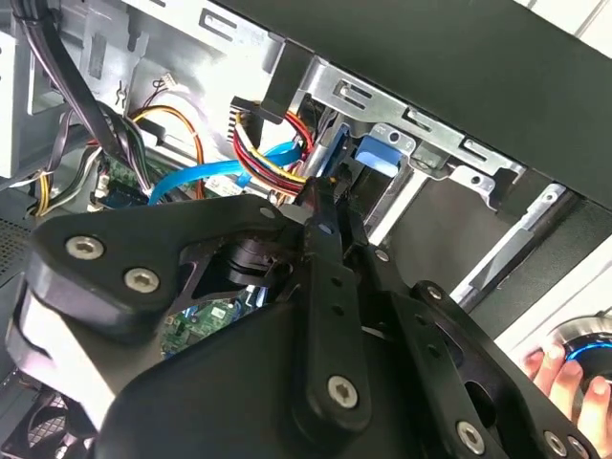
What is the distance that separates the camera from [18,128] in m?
0.153

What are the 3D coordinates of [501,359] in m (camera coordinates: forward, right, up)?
(0.100, 0.052, -0.035)

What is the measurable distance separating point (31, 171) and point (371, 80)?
21.2cm

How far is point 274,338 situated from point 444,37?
96 millimetres

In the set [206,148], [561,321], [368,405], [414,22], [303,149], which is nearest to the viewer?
[368,405]

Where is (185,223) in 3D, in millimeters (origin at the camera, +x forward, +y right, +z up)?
(89, -28, 1)

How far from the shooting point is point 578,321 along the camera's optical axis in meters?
0.365

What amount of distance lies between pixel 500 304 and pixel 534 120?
7.3 cm

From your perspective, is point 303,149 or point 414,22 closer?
point 414,22

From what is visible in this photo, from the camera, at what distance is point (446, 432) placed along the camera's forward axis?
0.064 meters

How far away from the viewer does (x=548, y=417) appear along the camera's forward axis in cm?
8.4

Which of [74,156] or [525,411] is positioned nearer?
[525,411]

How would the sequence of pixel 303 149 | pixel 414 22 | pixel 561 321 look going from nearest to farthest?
pixel 414 22
pixel 303 149
pixel 561 321

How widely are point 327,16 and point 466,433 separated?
10.8cm

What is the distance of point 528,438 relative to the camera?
7.8 cm

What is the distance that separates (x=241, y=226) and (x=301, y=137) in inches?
4.89

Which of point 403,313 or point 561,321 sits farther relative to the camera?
point 561,321

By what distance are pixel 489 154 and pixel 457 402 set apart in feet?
0.284

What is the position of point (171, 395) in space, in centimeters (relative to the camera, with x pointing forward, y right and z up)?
(5.7, -2.0, -2.5)

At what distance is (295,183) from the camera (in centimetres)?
15.9

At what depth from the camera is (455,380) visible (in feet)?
0.255

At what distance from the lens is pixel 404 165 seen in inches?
5.77

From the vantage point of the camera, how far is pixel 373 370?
8.0 centimetres
